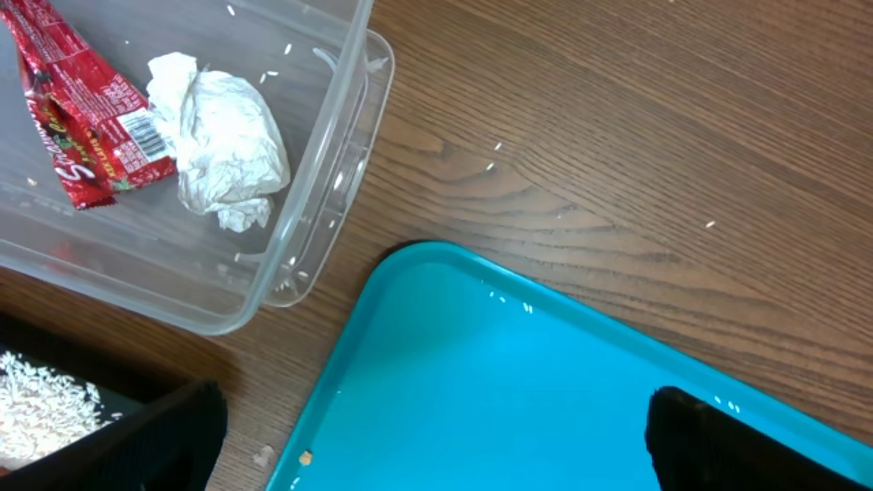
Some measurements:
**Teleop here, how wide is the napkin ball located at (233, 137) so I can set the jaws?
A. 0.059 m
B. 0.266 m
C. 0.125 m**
A

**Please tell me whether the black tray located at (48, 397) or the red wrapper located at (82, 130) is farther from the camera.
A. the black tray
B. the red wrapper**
A

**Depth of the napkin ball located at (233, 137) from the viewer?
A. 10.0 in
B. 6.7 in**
A

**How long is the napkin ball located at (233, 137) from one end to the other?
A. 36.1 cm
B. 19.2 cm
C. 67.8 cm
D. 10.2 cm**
D

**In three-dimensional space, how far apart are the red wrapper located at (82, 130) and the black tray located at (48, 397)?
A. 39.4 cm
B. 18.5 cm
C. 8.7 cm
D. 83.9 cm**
B

